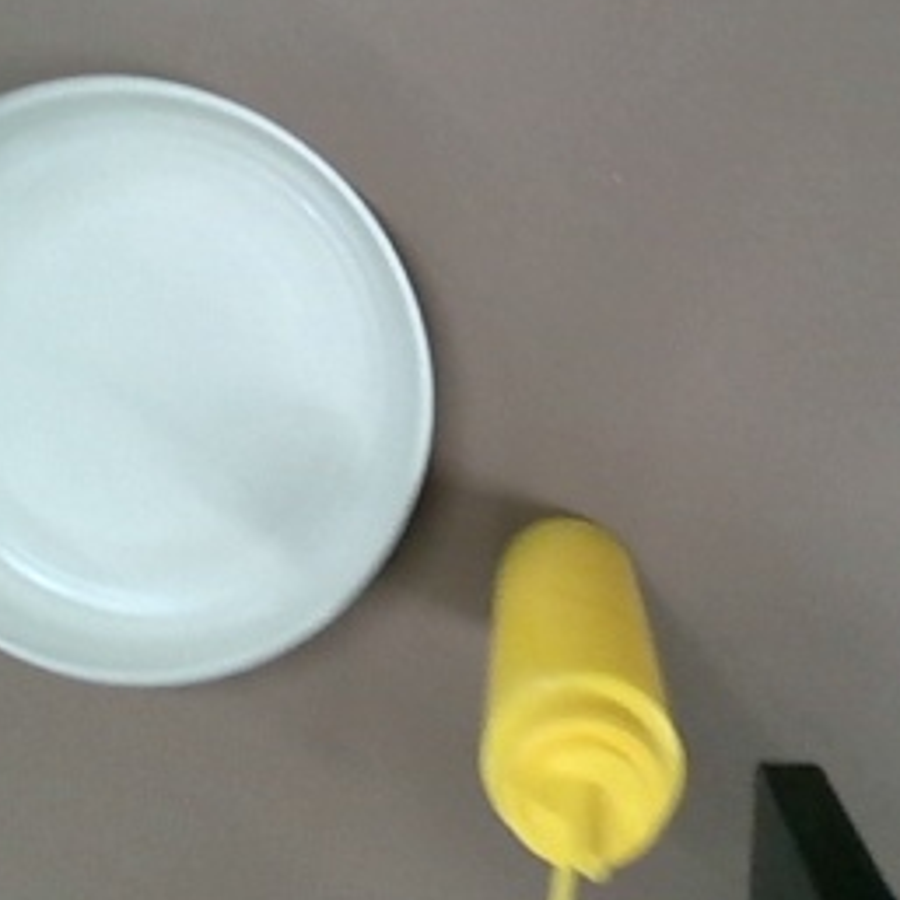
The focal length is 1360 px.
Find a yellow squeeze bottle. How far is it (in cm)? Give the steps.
Location: (576, 747)
Opposite edges: (498, 813), (681, 785)
Size in the image = √((681 − 498)² + (813 − 785)²) = 185 px
Actual size ≈ 4.4 cm
Depth = focal length × actual size ÷ size in the image = 1360 × 4.4 ÷ 185 = 32.3 cm
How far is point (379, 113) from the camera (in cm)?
44.4
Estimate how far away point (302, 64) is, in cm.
44.3
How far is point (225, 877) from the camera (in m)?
0.48
